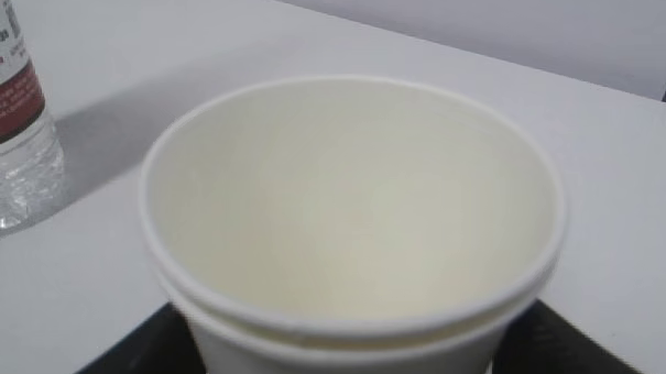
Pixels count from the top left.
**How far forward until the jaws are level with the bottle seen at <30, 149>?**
9.4 centimeters

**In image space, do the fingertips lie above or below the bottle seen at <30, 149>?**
Below

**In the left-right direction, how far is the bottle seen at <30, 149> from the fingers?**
Left 11.5 centimeters

